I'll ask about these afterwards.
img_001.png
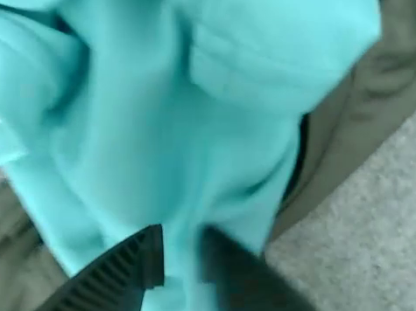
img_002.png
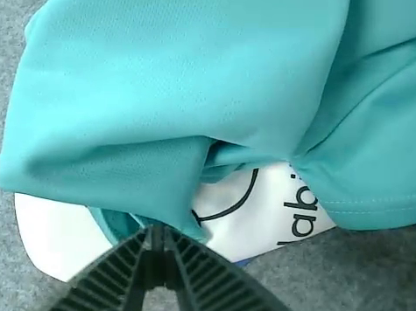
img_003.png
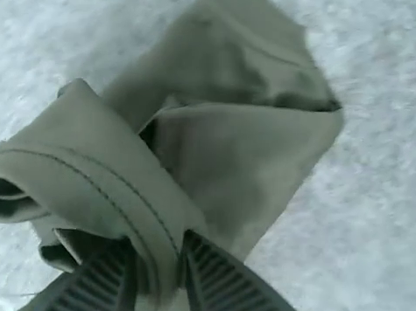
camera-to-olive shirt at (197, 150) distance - 0.207 m
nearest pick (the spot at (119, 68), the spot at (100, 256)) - the spot at (100, 256)
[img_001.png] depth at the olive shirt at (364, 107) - 0.150 m
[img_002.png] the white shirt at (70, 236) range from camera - 0.245 m
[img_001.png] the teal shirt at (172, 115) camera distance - 0.128 m
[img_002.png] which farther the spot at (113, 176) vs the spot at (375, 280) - the spot at (375, 280)
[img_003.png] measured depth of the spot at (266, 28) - 0.222 m
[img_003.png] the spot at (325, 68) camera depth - 0.239 m
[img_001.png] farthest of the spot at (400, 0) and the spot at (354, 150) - the spot at (354, 150)
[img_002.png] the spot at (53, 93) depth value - 0.155 m
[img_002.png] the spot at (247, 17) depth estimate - 0.158 m
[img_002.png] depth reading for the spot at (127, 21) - 0.160 m
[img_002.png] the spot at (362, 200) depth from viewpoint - 0.208 m
